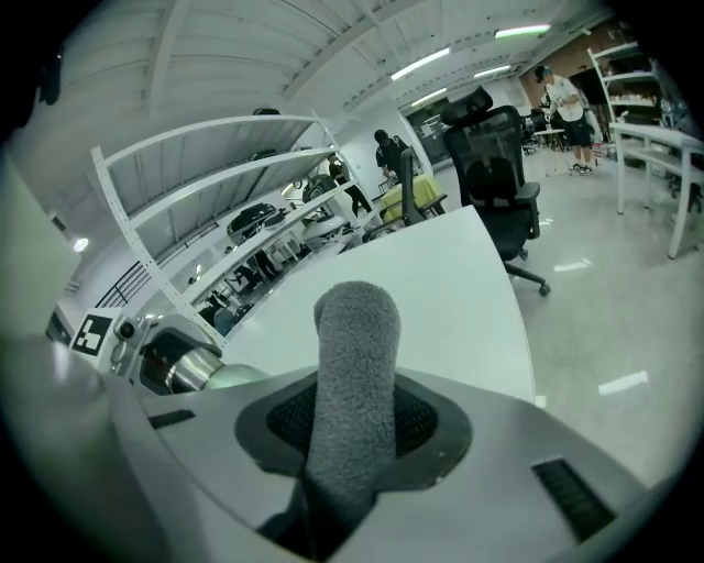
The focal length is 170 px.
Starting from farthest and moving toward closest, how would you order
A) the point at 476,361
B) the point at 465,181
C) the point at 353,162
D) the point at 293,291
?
1. the point at 353,162
2. the point at 465,181
3. the point at 293,291
4. the point at 476,361

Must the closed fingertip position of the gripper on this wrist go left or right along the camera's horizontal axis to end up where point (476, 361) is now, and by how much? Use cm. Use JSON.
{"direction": "right", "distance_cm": 11.0}

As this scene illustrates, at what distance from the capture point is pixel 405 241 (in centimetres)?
37.3

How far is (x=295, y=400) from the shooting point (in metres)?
0.062

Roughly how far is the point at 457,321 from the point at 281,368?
0.908ft

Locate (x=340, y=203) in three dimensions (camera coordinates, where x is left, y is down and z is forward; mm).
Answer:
(189, -1063, 2116)

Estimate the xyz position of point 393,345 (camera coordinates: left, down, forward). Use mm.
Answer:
(-19, 31, 77)

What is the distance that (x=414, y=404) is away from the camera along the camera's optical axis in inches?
2.42

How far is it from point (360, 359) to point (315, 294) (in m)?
0.382

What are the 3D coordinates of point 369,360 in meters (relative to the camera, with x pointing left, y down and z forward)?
(-0.006, 0.033, 0.067)

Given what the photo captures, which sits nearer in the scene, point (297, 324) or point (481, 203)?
point (297, 324)

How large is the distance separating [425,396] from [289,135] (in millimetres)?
2274

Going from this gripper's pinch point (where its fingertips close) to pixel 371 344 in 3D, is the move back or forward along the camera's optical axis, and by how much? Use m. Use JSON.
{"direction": "back", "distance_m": 0.036}

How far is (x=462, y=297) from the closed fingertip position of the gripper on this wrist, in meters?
0.152

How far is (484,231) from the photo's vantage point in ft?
0.754

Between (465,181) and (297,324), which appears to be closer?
(297,324)

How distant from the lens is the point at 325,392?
6.2cm

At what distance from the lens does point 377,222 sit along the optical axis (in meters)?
2.008

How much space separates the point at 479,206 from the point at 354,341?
1330 millimetres

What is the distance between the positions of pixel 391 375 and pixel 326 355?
31 millimetres

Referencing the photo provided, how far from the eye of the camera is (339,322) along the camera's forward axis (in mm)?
78

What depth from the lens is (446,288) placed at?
19.8cm

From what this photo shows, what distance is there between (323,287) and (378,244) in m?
0.189

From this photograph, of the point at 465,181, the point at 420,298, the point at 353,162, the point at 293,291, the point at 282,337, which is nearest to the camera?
the point at 420,298

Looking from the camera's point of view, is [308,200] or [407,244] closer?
[407,244]

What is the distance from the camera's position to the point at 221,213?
1.118 m

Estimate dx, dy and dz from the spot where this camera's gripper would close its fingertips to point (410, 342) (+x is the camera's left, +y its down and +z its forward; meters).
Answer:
(-0.068, 0.012, 0.063)
